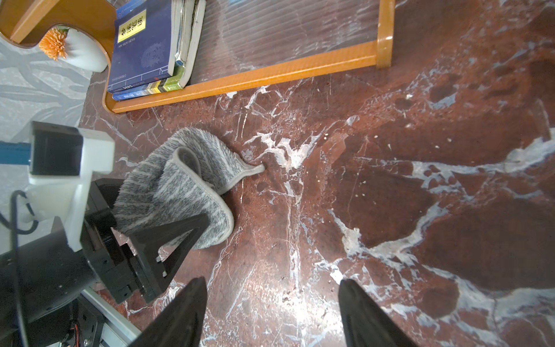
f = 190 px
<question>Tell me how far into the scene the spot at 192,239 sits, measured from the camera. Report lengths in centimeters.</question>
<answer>Roughly 21.6 cm from the viewpoint.</answer>
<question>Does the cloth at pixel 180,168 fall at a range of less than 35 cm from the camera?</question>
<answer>Yes.</answer>
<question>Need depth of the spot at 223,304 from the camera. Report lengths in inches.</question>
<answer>It's roughly 8.9 in from the lens.</answer>
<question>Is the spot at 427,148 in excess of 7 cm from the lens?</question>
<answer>Yes.</answer>
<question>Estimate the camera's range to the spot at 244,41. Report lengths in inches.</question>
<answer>About 10.9 in.</answer>
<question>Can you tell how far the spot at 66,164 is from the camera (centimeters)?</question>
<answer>14.8 cm or so.</answer>
